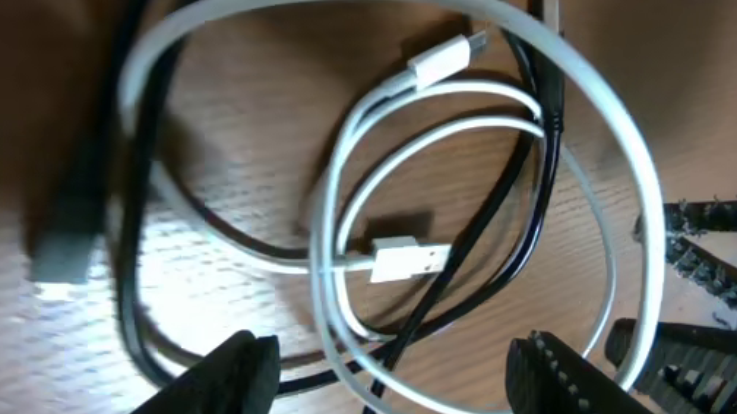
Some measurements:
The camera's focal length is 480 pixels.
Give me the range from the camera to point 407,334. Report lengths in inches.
6.4 in
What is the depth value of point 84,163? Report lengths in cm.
9.9 cm
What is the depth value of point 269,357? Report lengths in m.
0.104 m
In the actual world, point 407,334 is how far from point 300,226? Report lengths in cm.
5.8 cm
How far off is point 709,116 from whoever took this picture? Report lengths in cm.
22.2 cm
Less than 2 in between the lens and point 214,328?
no
